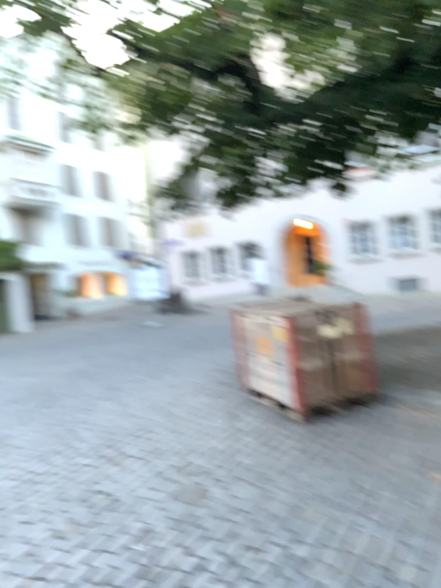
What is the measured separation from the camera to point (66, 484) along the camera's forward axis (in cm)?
350

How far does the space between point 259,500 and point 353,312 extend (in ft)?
6.79

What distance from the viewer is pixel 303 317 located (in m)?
4.61

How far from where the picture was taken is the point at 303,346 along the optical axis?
184 inches

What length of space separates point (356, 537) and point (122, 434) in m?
2.48

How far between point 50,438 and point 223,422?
60.7 inches

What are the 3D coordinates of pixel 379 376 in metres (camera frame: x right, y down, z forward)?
(1.43, 0.80, 4.44)

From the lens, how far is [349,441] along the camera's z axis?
381cm

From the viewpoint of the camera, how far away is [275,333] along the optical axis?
461 cm

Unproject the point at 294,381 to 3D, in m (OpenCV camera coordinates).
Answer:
(0.68, 0.85, 4.48)

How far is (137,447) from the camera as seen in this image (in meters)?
4.06

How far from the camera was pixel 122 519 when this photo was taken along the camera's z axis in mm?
2930

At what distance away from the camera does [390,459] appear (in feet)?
11.2

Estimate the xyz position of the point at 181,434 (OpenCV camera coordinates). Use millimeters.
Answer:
(-329, 1268, 4277)

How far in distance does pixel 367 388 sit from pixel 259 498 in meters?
1.79

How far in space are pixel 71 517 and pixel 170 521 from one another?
2.15ft

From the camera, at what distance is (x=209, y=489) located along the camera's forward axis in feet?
10.4
